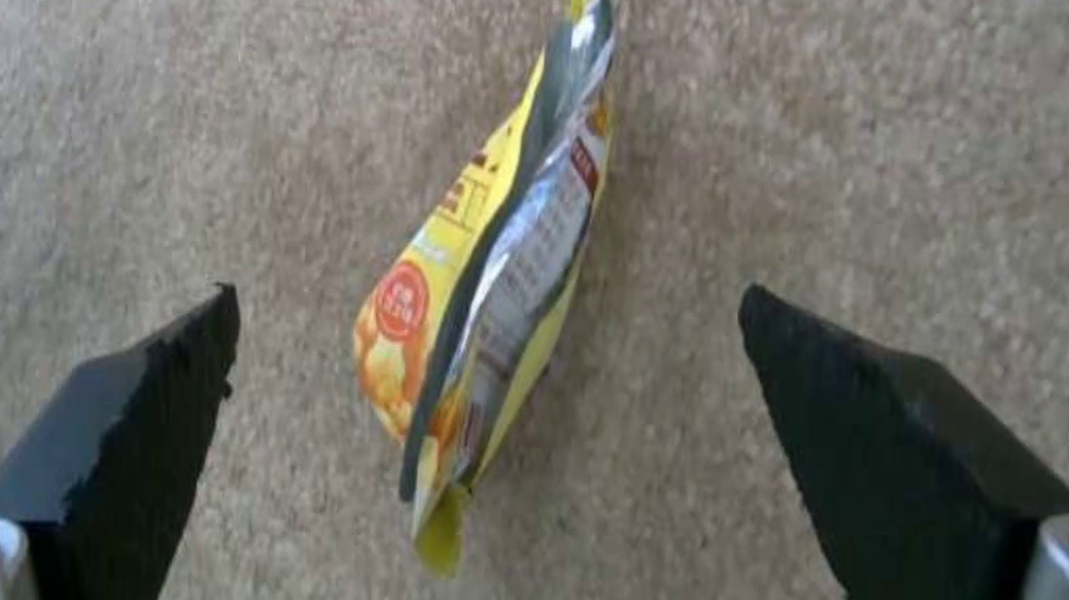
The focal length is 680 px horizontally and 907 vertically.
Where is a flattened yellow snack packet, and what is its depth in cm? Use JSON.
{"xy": [485, 338], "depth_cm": 14.9}
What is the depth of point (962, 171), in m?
0.15
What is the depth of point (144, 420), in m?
0.09
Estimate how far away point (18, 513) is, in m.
0.08
